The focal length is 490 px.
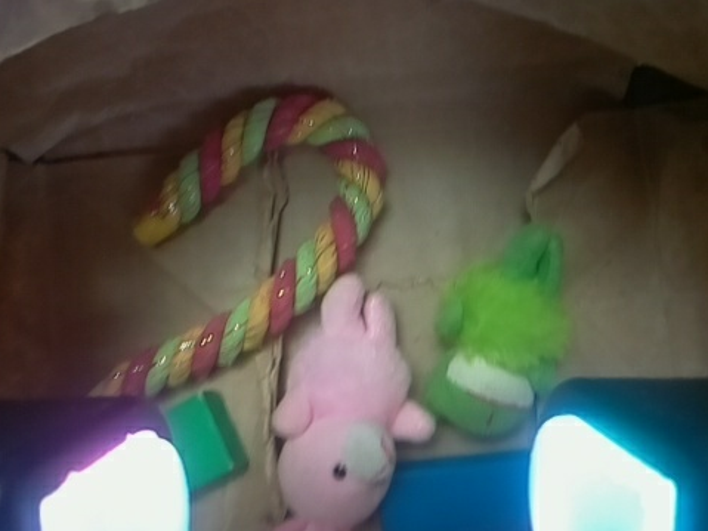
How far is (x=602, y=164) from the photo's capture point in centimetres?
19.4

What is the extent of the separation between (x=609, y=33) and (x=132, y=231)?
18.2cm

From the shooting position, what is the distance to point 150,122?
19.1 cm

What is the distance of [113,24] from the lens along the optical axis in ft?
0.435

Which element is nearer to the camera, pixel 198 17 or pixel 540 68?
pixel 198 17

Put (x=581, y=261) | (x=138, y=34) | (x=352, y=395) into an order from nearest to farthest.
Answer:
1. (x=138, y=34)
2. (x=352, y=395)
3. (x=581, y=261)

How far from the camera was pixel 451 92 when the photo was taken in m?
0.196

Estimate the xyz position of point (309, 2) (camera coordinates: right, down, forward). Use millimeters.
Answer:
(-14, -85, 154)

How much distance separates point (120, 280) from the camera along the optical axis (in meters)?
0.195

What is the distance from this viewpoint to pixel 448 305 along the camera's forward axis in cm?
17.6

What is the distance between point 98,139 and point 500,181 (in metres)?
0.166

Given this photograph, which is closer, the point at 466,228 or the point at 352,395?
the point at 352,395

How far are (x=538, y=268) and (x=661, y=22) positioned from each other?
0.085 meters

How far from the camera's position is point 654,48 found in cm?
12.8

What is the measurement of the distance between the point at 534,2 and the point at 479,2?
1.8cm

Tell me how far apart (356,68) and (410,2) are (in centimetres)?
3.3

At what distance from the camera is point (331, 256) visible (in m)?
0.179

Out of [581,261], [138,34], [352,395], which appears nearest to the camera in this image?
[138,34]

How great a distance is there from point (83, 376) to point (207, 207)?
84mm

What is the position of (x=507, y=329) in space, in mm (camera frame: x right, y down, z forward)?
(52, 22, 168)

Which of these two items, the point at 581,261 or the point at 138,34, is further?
the point at 581,261

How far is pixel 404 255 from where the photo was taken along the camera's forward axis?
201 millimetres

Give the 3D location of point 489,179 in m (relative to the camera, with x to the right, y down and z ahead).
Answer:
(0.056, -0.035, 0.202)
